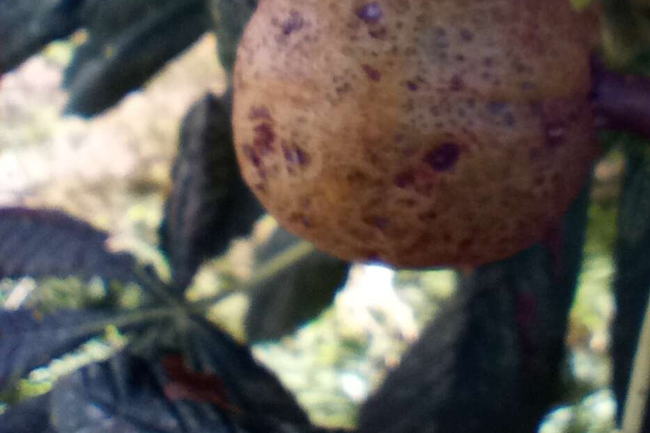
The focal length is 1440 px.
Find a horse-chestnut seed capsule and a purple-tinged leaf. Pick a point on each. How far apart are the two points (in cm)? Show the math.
Horse-chestnut seed capsule: pixel (414, 97), depth ≈ 17.4 cm
Purple-tinged leaf: pixel (483, 369), depth ≈ 22.7 cm
Offset across the image ≈ 4.8 cm
Depth offset = 22.7 − 17.4 = 5.3 cm
Total distance = √(offset across the image² + depth offset²) = √(4.8² + 5.3²) = 7.2 cm
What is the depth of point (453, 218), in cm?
17.5
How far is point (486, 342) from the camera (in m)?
0.229
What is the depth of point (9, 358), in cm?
20.4
